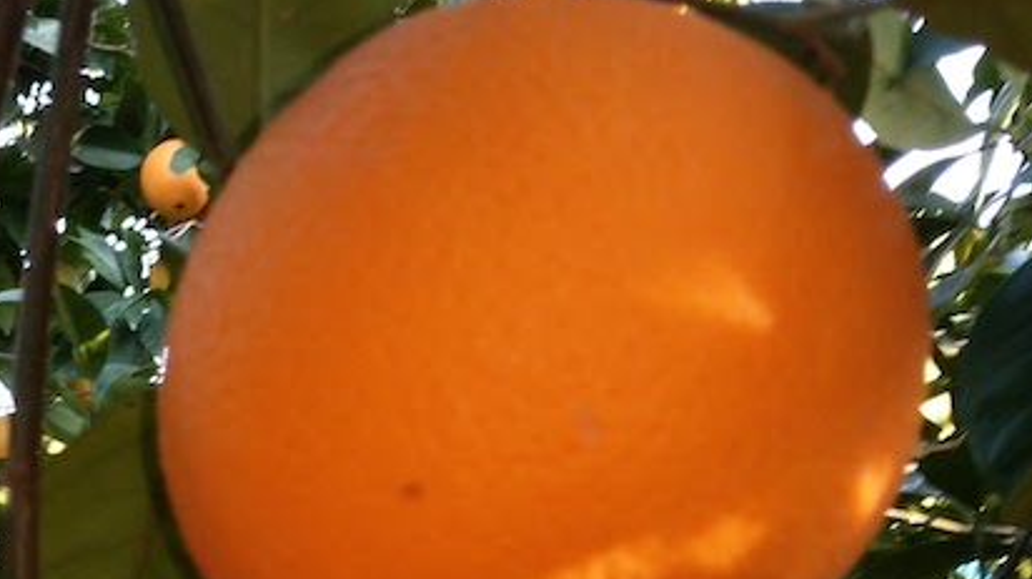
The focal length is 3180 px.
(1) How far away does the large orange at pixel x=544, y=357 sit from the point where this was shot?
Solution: 329 millimeters
